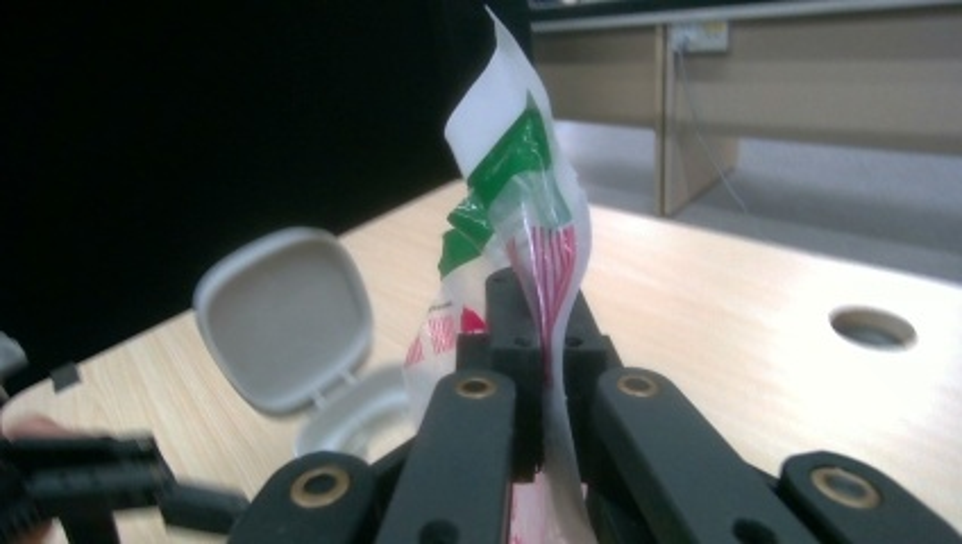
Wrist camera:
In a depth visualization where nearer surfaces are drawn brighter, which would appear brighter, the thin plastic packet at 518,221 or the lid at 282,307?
The thin plastic packet.
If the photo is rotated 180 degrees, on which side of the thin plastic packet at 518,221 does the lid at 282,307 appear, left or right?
Right.
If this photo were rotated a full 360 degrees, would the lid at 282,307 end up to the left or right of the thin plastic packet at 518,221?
Left.
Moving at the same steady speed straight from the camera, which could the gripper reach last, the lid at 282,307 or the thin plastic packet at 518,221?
The lid.
